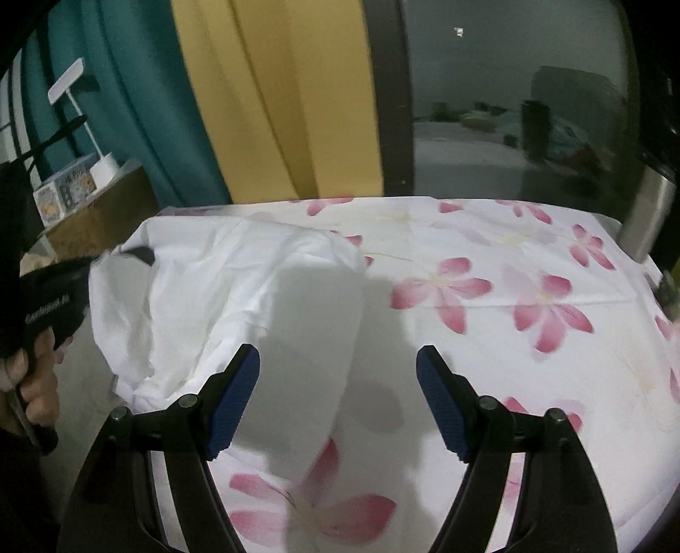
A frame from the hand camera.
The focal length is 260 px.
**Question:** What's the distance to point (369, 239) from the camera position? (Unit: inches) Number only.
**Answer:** 12.1

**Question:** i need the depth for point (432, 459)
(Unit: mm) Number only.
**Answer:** 123

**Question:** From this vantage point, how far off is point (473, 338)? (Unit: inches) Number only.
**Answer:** 7.2

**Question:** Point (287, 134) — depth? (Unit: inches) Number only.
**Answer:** 12.5

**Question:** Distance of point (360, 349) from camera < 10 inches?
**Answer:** Yes

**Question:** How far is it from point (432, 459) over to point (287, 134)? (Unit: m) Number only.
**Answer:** 0.387

